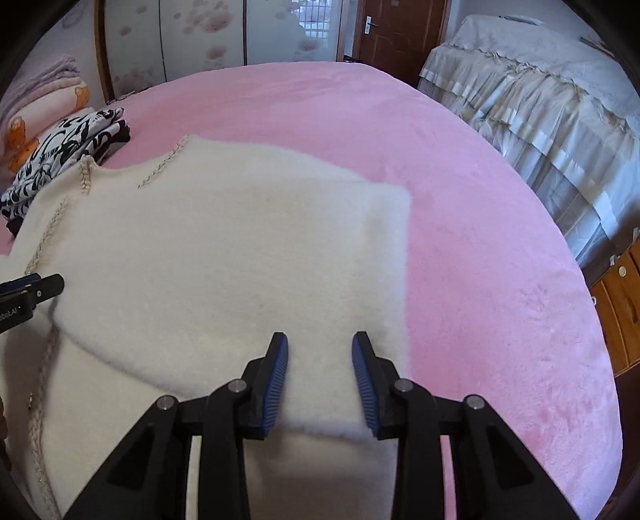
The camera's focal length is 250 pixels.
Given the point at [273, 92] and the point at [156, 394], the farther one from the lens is the point at [273, 92].
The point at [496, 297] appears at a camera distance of 0.151 m.
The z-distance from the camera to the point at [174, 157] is 0.229 m.
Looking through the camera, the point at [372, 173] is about 0.223 m away.
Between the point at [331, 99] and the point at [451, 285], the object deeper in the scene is the point at [331, 99].
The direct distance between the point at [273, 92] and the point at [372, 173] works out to 0.413 m.
